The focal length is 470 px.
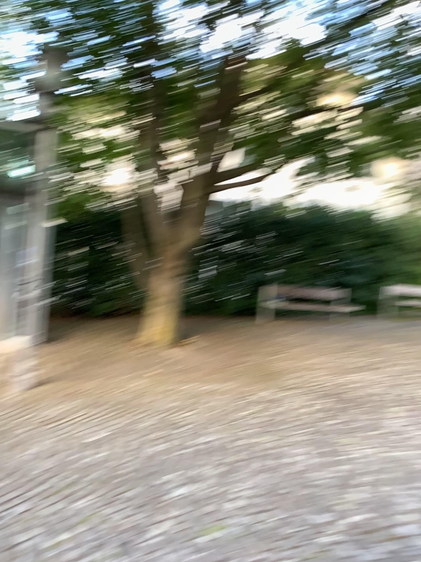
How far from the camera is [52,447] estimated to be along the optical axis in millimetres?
3207

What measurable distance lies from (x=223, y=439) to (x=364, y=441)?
1.01m

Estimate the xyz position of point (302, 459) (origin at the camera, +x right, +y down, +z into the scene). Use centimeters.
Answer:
(61, 120, 303)

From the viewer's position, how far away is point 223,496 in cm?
254

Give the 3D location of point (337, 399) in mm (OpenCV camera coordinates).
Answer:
(1203, 1170, 4371)

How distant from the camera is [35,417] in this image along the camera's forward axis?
3855mm

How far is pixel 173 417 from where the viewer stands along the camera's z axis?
3885 mm

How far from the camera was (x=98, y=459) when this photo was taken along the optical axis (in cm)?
301

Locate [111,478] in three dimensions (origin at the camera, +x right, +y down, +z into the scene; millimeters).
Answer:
(-574, 1195, 2732)

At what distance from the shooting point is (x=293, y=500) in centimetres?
249

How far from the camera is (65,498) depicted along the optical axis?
249 centimetres

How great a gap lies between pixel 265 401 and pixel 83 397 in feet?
5.60

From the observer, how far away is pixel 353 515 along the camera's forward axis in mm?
2344

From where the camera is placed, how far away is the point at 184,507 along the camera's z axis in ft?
7.95
